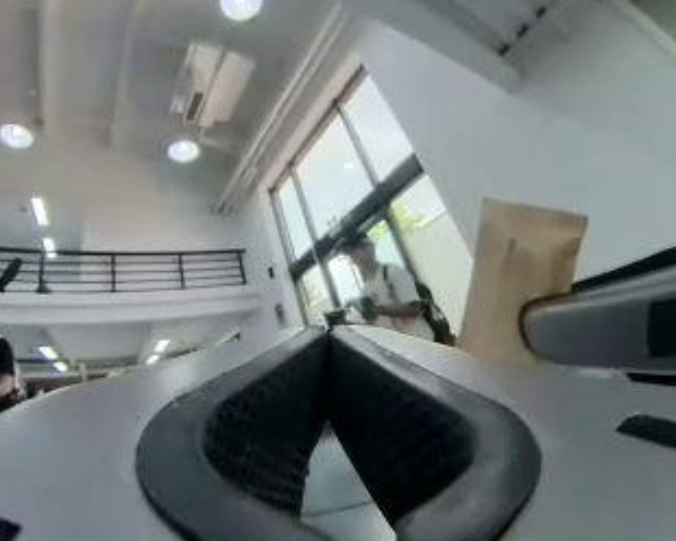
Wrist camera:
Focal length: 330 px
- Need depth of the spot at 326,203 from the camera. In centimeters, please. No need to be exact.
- 502cm.
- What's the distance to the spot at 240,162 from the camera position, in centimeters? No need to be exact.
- 560cm.
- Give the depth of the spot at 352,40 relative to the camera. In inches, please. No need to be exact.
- 145in.
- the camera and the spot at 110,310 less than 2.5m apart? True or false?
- False.
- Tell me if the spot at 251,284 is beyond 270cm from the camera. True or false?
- True.
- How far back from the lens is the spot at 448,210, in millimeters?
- 3153mm.
